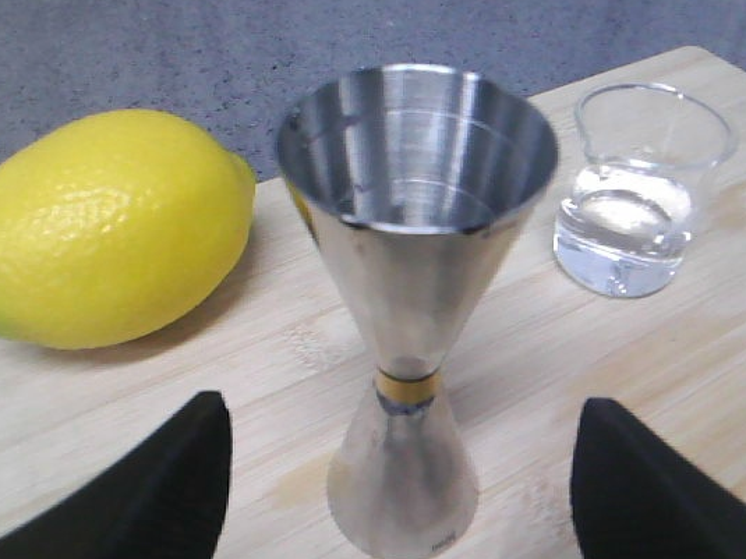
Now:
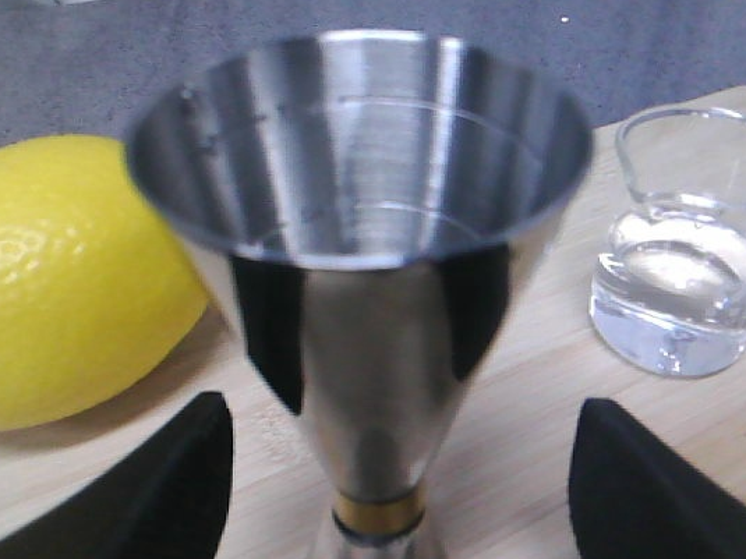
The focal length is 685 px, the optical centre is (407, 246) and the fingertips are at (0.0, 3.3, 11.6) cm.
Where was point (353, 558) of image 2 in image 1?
[391, 420]
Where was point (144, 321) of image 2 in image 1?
[204, 260]
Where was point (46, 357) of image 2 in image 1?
[134, 289]
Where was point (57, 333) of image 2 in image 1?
[143, 271]
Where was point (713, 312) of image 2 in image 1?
[649, 247]
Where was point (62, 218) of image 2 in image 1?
[140, 181]
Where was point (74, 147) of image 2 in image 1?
[140, 122]
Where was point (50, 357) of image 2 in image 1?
[138, 289]
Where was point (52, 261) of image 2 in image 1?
[137, 215]
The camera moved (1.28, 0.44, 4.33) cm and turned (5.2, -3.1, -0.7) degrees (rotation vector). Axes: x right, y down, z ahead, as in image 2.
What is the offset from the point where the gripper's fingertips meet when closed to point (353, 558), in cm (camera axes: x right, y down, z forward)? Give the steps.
In image 1: (391, 420)
Lens distortion: small
Without the rotation = (391, 420) rotated by (-5.2, 3.1, 0.7) degrees = (426, 488)
Shift in x = 426 - 353 = 73 px
Pixels from centre = 426 - 407 = 19 px
Depth = (focal length · move right - pixels from centre · move ahead) / shift = (685 · 1.28 - 19 · 4.33) / 73 = (876.8 - 82.27) / 73 = 794.53 / 73 = 10.9 cm
Right of the camera = (x - centre x) · depth / focal length = (353 - 407) · 10.9 / 685 = -0.9 cm
Down from the camera = (y - centre y) · depth / focal length = (558 - 246) · 10.9 / 685 = 5.0 cm
Offset = (right, down, depth) - fingertips = (-0.9, 5.0, 10.9) - (0.0, 3.3, 11.6) = (-0.9, 1.7, -0.7) cm
Would the fingertips close on that exact spot? maybe
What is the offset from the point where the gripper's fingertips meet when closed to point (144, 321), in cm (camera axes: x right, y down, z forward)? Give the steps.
In image 1: (204, 260)
Lens distortion: small
Without the rotation = (204, 260) rotated by (-5.2, 3.1, 0.7) degrees = (242, 320)
Shift in x = 242 - 144 = 98 px
Pixels from centre = 242 - 407 = -165 px
Depth = (focal length · move right - pixels from centre · move ahead) / shift = (685 · 1.28 - (-165) · 4.33) / 98 = (876.8 - (-714.45)) / 98 = 1591.25 / 98 = 16.2 cm
Right of the camera = (x - centre x) · depth / focal length = (144 - 407) · 16.2 / 685 = -6.2 cm
Down from the camera = (y - centre y) · depth / focal length = (321 - 246) · 16.2 / 685 = 1.8 cm
Offset = (right, down, depth) - fingertips = (-6.2, 1.8, 16.2) - (0.0, 3.3, 11.6) = (-6.2, -1.5, 4.6) cm
Would the fingertips close on that exact spot? no
